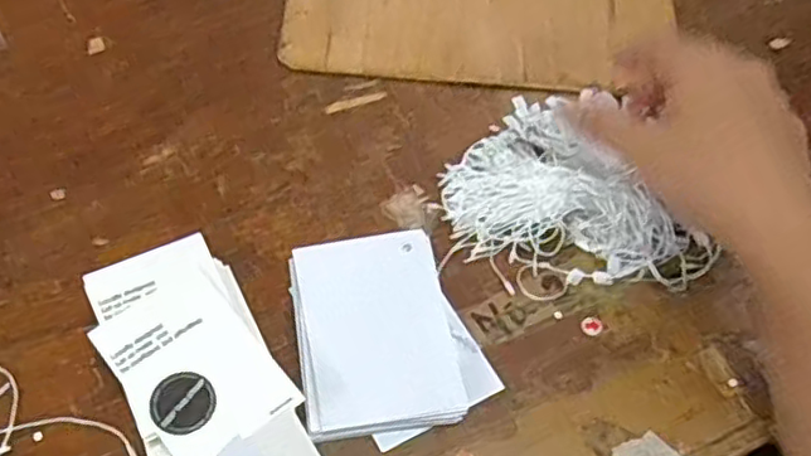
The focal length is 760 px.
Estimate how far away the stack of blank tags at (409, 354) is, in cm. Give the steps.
Edge pixels: (388, 232), (388, 452)
Real size ≈ 11.0 cm
Size in the image = 452 - 232 = 220 px
Distance = focal length * real size / size in the image = 760 * 11.0 / 220 = 38.0 cm
